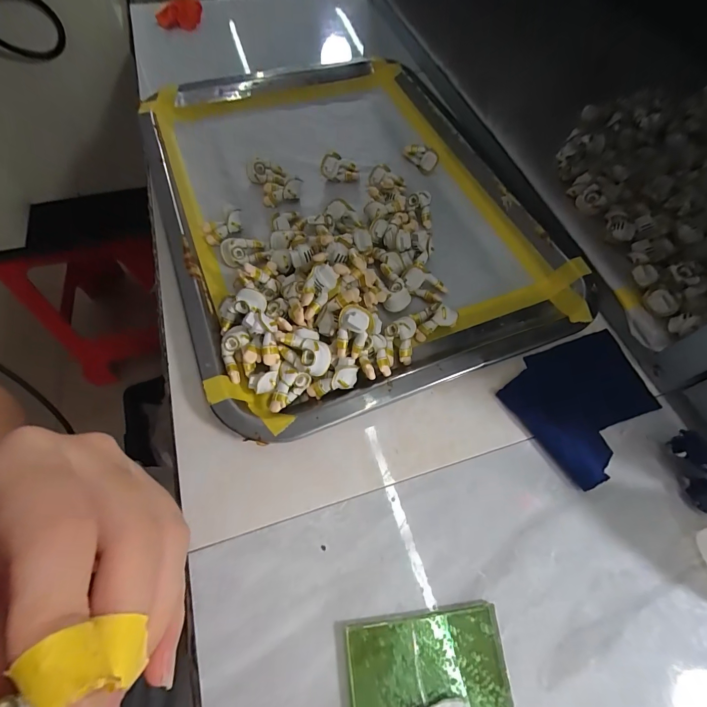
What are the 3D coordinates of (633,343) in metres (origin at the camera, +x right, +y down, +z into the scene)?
(0.181, -0.006, 0.235)

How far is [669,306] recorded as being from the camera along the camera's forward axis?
225 mm

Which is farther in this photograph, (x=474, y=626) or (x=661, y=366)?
(x=661, y=366)

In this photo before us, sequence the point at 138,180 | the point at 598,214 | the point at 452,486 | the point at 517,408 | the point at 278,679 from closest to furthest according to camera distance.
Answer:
the point at 278,679
the point at 452,486
the point at 517,408
the point at 598,214
the point at 138,180

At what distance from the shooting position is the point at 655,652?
0.550ft

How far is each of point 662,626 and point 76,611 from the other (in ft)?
0.786

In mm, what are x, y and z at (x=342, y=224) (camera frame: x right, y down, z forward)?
(-8, -95, 269)

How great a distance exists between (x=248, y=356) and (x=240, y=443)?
0.163 feet

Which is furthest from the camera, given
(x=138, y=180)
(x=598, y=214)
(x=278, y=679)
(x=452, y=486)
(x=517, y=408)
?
(x=138, y=180)

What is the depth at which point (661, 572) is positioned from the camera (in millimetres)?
182

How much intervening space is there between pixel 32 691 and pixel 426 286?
0.238m

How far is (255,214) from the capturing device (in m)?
0.280

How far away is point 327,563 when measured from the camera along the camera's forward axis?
179 mm

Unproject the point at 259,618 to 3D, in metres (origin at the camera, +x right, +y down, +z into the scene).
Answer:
(-0.044, 0.122, 0.168)

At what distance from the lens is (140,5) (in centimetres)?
41.5

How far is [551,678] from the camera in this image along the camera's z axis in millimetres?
162

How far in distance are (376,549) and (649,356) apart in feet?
0.673

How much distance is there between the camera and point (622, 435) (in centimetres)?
21.5

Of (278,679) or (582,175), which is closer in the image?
(278,679)

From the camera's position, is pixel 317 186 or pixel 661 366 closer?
pixel 661 366

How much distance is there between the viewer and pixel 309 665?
161 millimetres

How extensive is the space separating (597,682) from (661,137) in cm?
39.9

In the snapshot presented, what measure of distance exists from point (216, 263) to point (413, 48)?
1.085 feet
